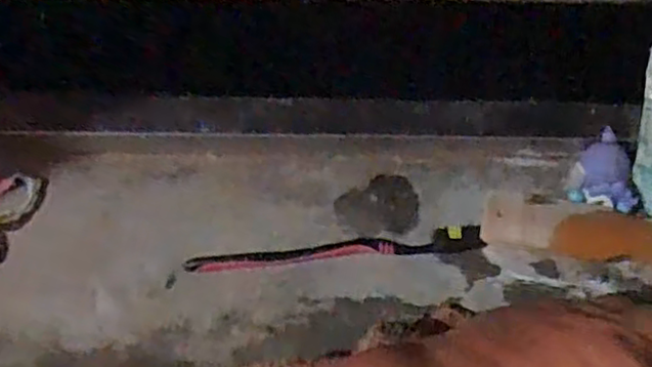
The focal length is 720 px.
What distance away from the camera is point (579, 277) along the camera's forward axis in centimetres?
44.4

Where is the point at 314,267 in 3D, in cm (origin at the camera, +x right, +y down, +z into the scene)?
(-0.7, 5.3, 45.4)

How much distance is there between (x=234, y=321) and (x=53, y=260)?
121 mm

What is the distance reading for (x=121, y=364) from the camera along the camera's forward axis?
0.425m

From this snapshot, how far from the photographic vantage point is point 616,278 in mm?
442

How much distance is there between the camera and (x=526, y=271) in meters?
0.446

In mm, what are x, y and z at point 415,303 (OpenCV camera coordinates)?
(55, 75, 440)

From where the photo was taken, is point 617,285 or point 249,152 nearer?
point 617,285

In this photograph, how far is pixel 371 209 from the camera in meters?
0.483

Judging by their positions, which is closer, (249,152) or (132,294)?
(132,294)

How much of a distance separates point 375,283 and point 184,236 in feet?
0.413

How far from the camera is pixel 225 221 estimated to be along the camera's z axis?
476 millimetres

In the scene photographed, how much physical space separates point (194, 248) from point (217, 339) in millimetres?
65

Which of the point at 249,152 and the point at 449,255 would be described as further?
the point at 249,152

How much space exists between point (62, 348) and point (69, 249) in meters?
0.064

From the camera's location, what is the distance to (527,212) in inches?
18.10

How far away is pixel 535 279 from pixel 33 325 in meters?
0.305

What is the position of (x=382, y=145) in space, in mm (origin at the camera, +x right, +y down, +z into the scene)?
(40, -27, 503)

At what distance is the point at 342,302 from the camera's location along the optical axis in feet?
1.459

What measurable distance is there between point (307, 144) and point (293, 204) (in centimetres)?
4.9

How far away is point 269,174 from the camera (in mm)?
494
